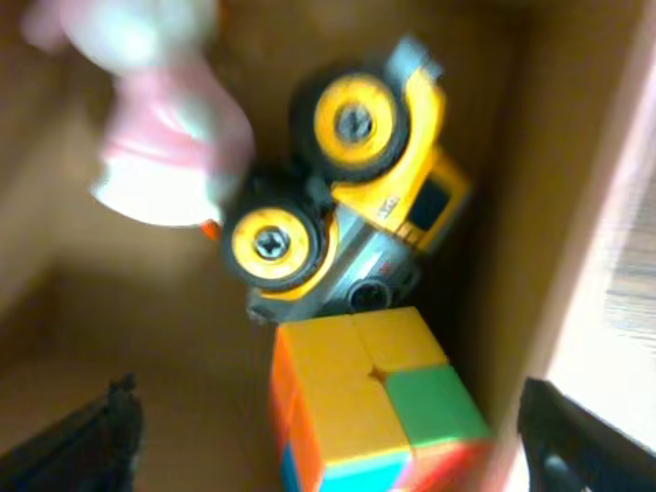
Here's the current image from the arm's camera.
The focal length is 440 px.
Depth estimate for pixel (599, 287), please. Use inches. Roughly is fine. The camera is 8 in from pixel (599, 287).
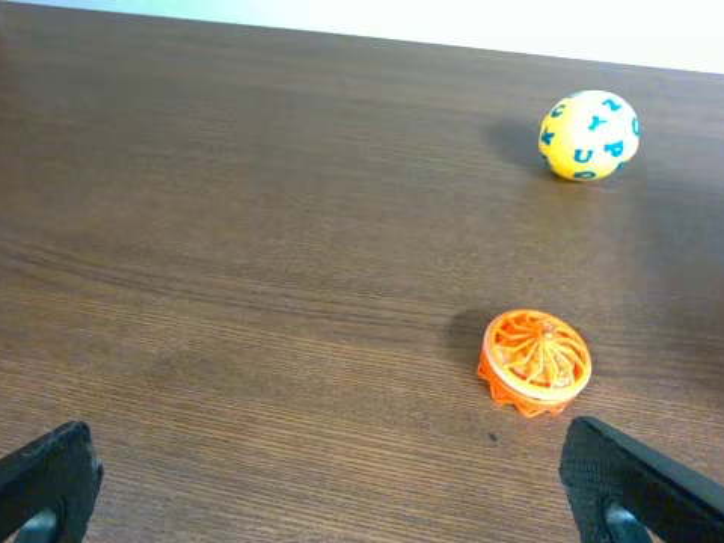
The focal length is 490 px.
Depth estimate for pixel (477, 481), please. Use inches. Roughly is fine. The camera is 9 in from pixel (477, 481).
